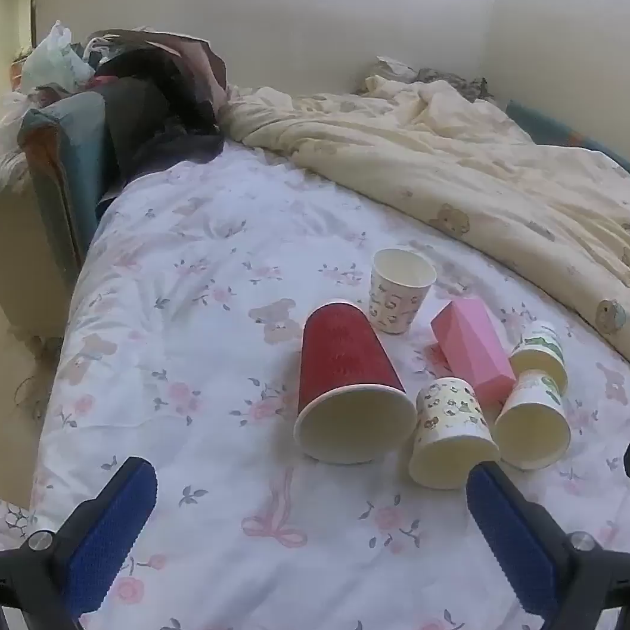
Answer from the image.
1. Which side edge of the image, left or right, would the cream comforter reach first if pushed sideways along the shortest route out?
right
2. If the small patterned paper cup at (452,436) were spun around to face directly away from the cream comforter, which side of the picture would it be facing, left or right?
left
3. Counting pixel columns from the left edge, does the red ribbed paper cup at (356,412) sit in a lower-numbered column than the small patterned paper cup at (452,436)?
yes
